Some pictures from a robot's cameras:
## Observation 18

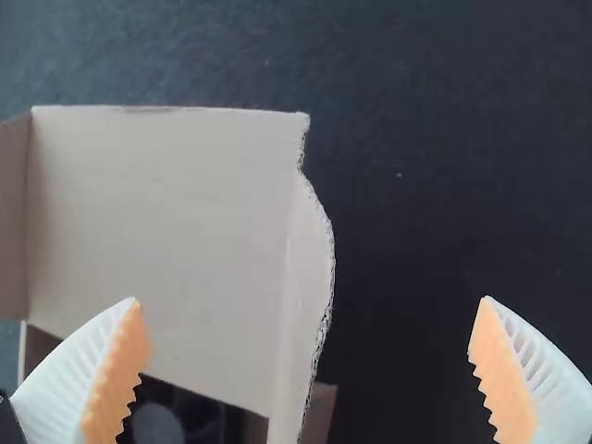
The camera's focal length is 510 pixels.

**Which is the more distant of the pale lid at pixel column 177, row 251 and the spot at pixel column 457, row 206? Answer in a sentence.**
In this photo, of the pale lid at pixel column 177, row 251 and the spot at pixel column 457, row 206, the more distant one is the spot at pixel column 457, row 206.

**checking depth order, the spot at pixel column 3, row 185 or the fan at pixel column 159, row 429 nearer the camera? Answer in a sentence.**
Between the spot at pixel column 3, row 185 and the fan at pixel column 159, row 429, the lens is nearest to the spot at pixel column 3, row 185.

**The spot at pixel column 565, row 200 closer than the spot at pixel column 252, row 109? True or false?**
true

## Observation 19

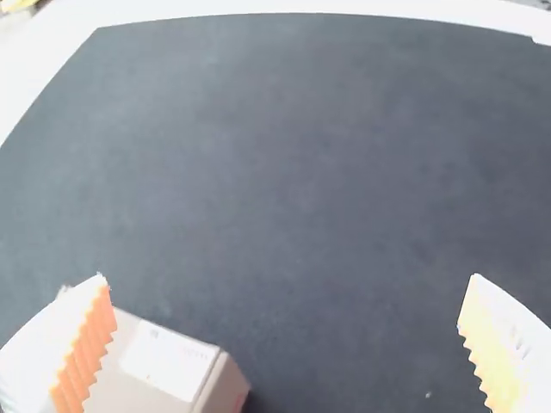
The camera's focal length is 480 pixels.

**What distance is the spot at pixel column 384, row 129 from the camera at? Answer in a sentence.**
Measured from the camera, the spot at pixel column 384, row 129 is 0.594 meters away.

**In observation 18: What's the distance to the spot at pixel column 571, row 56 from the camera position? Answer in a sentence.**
From the lens, the spot at pixel column 571, row 56 is about 0.276 meters away.

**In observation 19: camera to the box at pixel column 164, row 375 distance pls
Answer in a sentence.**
The box at pixel column 164, row 375 lies at roughly 0.328 meters from the camera.

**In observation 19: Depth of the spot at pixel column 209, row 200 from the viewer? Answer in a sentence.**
From the lens, the spot at pixel column 209, row 200 is about 0.557 meters away.

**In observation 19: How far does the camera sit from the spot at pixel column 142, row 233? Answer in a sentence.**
Relative to the camera, the spot at pixel column 142, row 233 sits at a depth of 0.540 meters.

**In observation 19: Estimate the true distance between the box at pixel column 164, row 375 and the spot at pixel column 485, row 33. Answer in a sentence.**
The straight-line distance between the box at pixel column 164, row 375 and the spot at pixel column 485, row 33 is 0.758 meters.

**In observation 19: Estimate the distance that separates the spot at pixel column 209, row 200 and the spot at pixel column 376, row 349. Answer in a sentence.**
Measured point to point, the spot at pixel column 209, row 200 and the spot at pixel column 376, row 349 are 0.265 meters apart.

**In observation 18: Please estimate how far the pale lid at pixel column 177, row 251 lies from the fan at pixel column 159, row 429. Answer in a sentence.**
A straight line from the pale lid at pixel column 177, row 251 to the fan at pixel column 159, row 429 would be 0.146 meters long.

